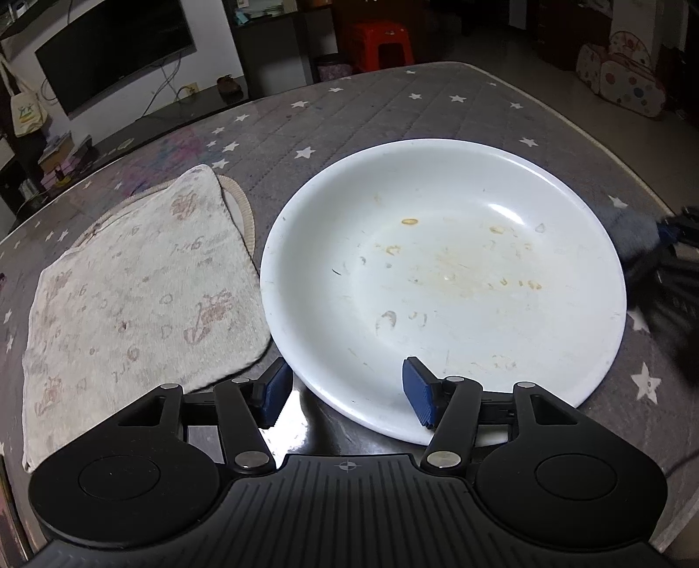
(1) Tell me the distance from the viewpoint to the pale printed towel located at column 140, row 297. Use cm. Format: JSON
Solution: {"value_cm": 24.8}
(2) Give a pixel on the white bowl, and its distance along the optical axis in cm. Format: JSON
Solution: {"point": [441, 280], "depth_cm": 20.9}
